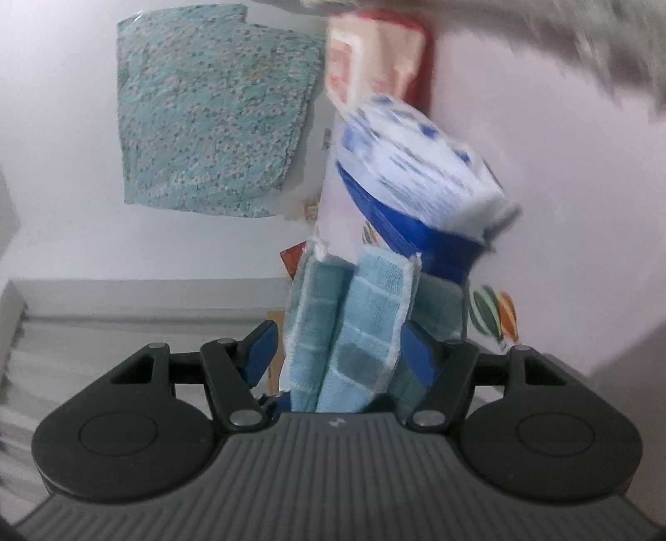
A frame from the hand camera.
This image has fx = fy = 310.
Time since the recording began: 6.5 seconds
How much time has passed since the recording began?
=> 6.5 seconds have passed since the recording began.
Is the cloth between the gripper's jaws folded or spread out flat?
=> Folded
Could you estimate how far the red-beige pack at (x=370, y=58) is from the camera, in metres? Use a full sentence.
=> The distance from the camera to the red-beige pack at (x=370, y=58) is 0.20 meters.
Work out which of point (x=272, y=295) and point (x=167, y=145) is closer to the camera. Use a full sentence.
=> Comparing point (x=272, y=295) with point (x=167, y=145), the nearer to the camera is point (x=167, y=145).
Quick one: point (x=114, y=244) or point (x=211, y=97), which is farther out from the camera? Use a full sentence.
=> Comparing point (x=114, y=244) and point (x=211, y=97), the more distant object is point (x=114, y=244).
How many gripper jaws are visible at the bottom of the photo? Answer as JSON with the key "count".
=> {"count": 2}
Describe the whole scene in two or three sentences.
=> A black gripper with blue pads is holding or closing around a light blue and white cloth on a pale surface. Beyond the cloth are a blue and white pack and a red and beige pack. A blue-green cloth with a small floral pattern lies at the upper left.
How far does the camera sit from point (x=559, y=271), in metres? Use a full sentence.
=> As far as I can tell, point (x=559, y=271) is 0.11 meters from the camera.
